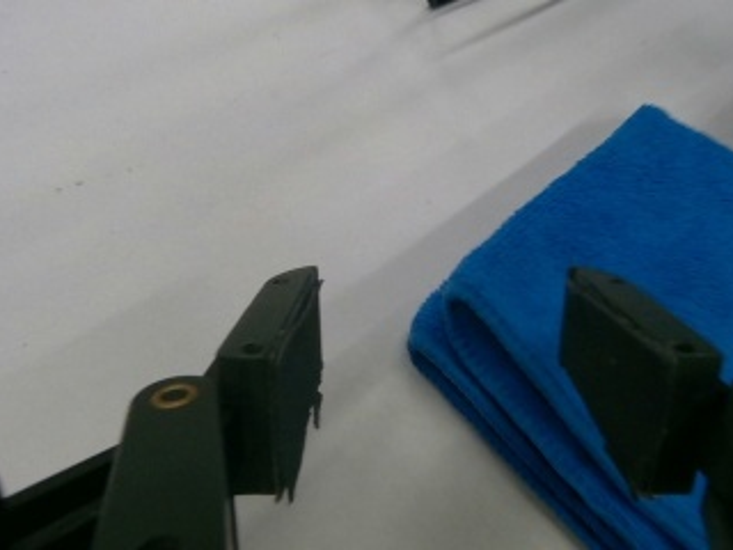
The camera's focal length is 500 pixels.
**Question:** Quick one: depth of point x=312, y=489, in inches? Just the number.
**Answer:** 5.1

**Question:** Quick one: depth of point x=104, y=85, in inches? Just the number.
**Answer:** 7.1

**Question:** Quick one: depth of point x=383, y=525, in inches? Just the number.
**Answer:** 5.0

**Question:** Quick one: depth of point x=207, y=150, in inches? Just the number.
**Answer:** 6.8

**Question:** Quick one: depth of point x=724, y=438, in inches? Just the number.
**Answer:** 2.6

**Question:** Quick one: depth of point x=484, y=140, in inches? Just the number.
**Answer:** 7.6

